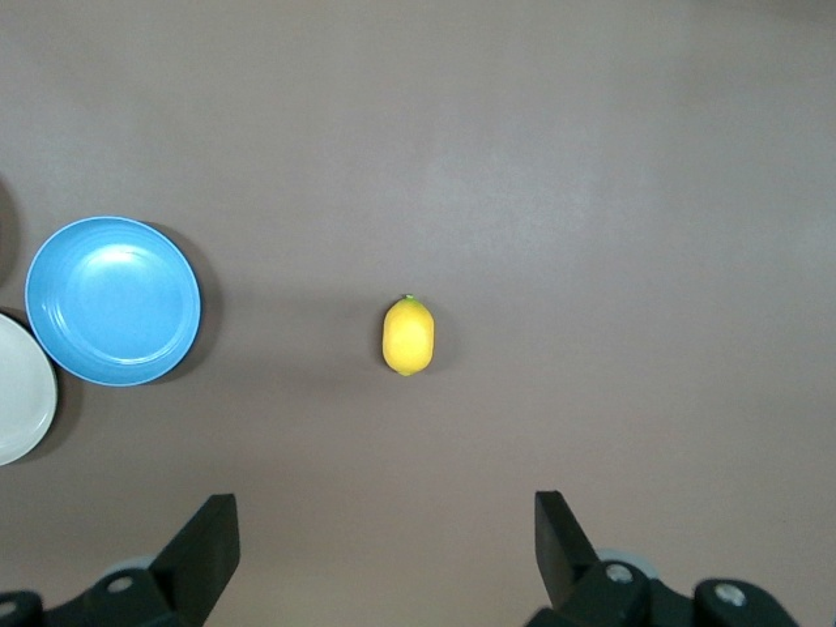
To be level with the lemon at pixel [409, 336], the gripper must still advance 40 cm.
